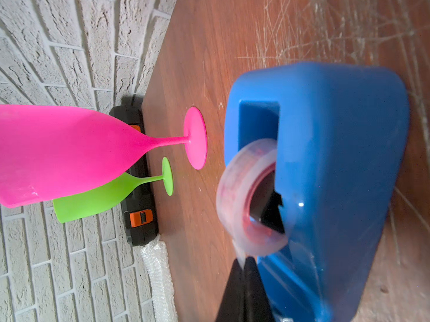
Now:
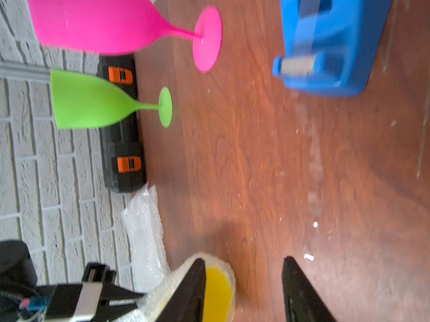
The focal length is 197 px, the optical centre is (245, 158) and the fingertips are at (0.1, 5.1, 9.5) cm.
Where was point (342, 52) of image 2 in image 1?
out of view
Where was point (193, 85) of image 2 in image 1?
[188, 177]
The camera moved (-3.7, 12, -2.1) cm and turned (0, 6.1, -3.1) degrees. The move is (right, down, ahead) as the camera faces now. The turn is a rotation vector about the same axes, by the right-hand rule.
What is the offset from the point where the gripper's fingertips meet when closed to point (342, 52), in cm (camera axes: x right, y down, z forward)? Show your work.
In image 1: out of view, so can't triangulate
Estimated depth ≈ 10.9 cm
Right of the camera ≈ 5.4 cm
Down from the camera ≈ -5.5 cm
Offset = (right, down, depth) - fingertips = (5.4, -5.5, 10.9) - (0.1, 5.1, 9.5) = (5.3, -10.6, 1.4) cm
Between the fingers? no
